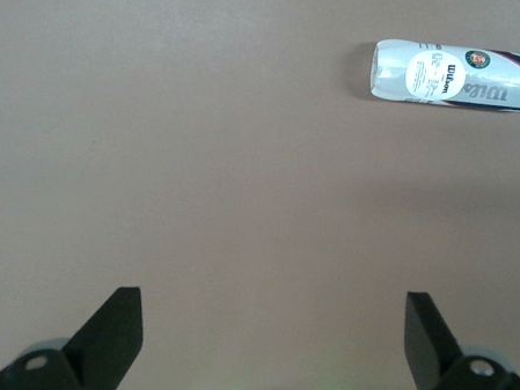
Depth-wise, along the approach, the can at pixel 410,72 lies in front of the fingers by 14.9 inches.
In the plane perpendicular to the gripper's axis, the tool must move to align with the can at pixel 410,72 by 5.4 inches right and 4.7 inches up.
